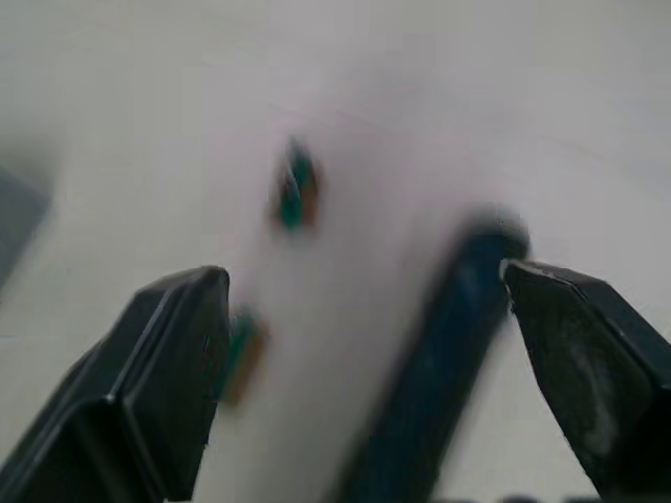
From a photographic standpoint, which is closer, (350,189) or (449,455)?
(449,455)

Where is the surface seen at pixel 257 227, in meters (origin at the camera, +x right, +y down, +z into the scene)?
(-0.045, -0.013, 0.236)

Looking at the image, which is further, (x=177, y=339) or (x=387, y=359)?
(x=387, y=359)

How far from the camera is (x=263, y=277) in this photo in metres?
0.223

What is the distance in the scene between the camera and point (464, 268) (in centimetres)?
21.1

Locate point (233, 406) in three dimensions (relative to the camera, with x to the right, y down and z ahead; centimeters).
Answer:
(-4.9, 7.4, 19.2)

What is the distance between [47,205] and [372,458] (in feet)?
0.796

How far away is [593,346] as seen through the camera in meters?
0.067

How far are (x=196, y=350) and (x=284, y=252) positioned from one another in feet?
0.509

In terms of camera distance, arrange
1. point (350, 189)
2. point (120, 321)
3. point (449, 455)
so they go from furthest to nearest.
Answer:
point (350, 189) > point (449, 455) > point (120, 321)

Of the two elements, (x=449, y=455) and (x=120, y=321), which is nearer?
(x=120, y=321)

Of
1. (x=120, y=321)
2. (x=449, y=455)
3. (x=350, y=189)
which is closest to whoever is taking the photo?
(x=120, y=321)

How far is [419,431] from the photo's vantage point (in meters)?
0.180

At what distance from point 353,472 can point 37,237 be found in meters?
0.227

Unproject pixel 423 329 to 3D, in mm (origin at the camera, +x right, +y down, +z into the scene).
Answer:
(43, 39, 202)

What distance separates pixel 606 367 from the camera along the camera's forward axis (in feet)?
0.212

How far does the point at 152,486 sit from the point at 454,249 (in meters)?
0.187

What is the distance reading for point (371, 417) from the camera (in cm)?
18.8

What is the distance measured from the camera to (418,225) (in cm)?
22.9

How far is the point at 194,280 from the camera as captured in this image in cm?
7.8

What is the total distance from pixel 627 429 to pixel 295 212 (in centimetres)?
19.5

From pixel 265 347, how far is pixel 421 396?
79mm

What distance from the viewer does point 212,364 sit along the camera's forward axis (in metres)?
0.083
